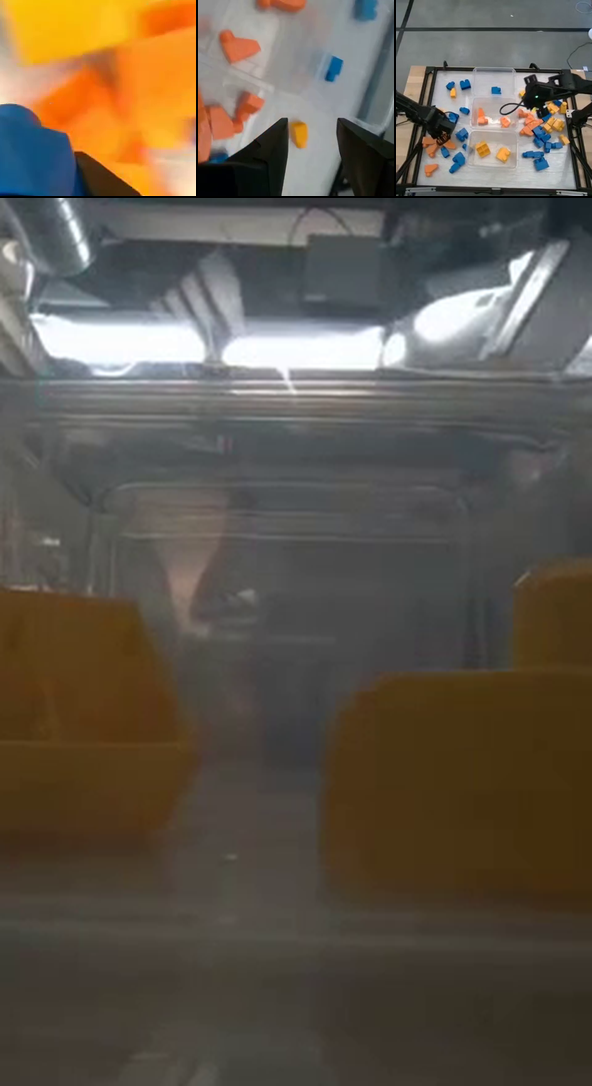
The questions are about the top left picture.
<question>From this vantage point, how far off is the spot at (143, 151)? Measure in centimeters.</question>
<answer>The camera is 15.5 centimeters from the spot at (143, 151).</answer>
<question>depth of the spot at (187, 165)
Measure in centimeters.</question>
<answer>Somewhere near 20.5 centimeters.</answer>
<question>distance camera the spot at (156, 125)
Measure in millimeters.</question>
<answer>Roughly 141 millimeters from the viewpoint.</answer>
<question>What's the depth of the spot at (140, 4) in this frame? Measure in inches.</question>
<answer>4.3 inches, roughly.</answer>
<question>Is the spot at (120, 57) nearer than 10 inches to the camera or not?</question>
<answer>Yep.</answer>
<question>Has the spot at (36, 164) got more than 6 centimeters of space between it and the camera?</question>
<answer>Yep.</answer>
